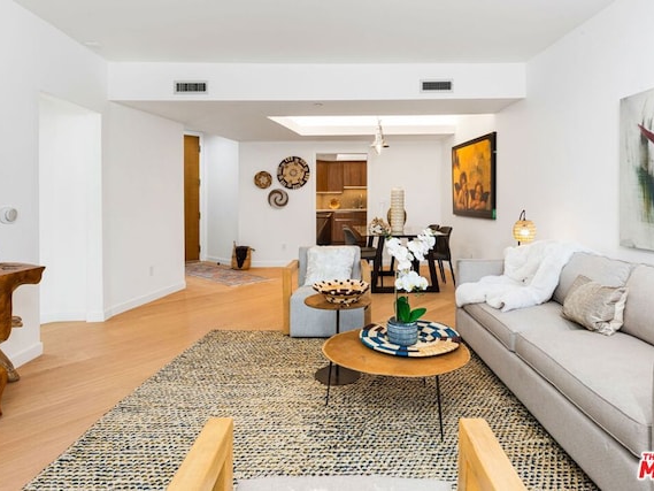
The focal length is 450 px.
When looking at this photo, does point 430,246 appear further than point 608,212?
No

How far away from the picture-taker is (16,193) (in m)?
3.39

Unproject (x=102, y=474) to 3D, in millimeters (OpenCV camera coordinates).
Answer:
(-998, 1018, 1977)

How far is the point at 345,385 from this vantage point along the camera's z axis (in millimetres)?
2940

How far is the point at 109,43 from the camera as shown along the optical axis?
4.21 m

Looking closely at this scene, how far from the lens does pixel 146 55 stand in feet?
14.9

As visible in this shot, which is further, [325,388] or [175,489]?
[325,388]

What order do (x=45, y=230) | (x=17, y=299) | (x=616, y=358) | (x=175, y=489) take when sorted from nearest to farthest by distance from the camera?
(x=175, y=489)
(x=616, y=358)
(x=17, y=299)
(x=45, y=230)

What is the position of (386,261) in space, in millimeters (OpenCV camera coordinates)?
(1141, 307, 8505)

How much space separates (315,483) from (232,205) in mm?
7867

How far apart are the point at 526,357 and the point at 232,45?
3.68 m

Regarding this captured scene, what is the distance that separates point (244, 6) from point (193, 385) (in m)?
2.83

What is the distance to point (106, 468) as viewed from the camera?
2.02m

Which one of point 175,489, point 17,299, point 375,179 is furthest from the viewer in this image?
point 375,179

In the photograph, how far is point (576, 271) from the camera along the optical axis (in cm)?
319

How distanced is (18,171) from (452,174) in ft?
19.8

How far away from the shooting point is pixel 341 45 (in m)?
4.23

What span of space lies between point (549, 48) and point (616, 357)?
3.30 m

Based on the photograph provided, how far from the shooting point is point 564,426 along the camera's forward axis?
2038mm

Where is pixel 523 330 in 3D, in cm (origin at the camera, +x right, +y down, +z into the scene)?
(118, 51, 268)

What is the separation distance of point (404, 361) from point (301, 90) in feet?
11.3

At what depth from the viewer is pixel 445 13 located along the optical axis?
354 centimetres
